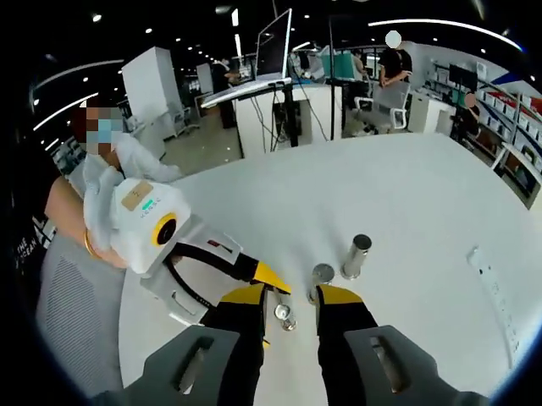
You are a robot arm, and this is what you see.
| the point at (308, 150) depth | 445 mm |
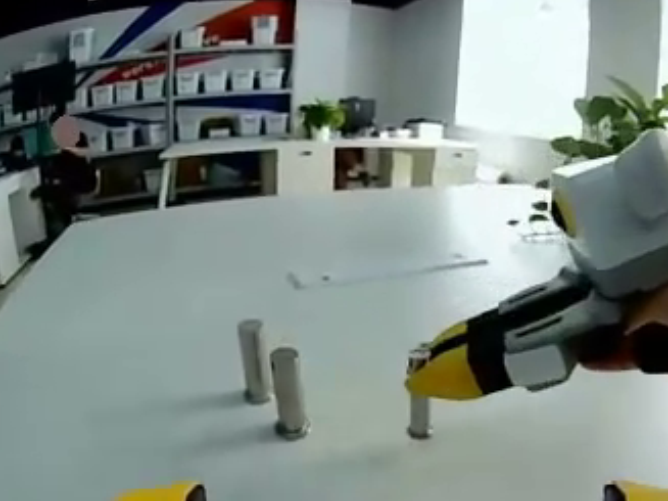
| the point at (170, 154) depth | 2934 mm |
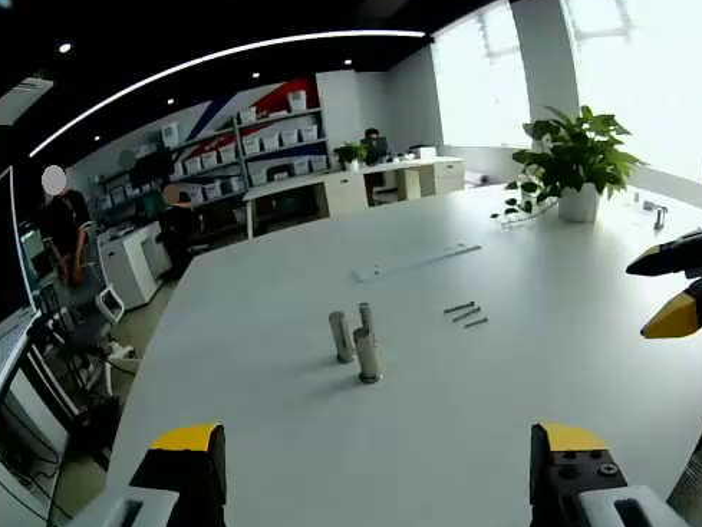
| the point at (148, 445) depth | 259 mm |
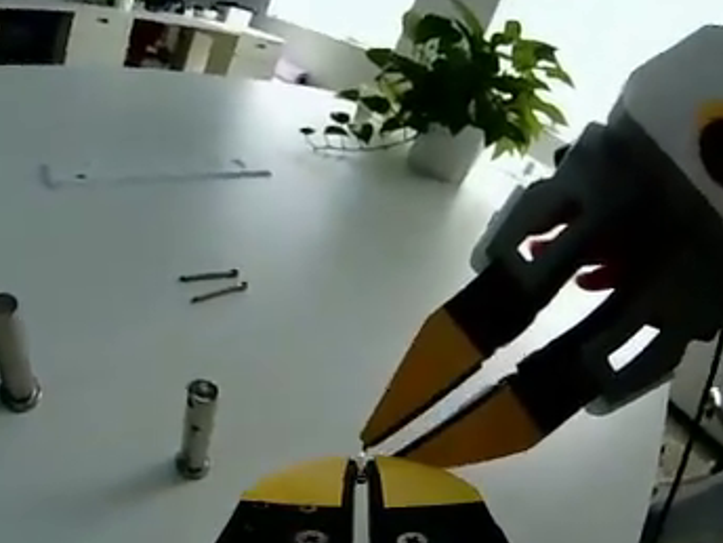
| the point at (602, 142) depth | 129 mm |
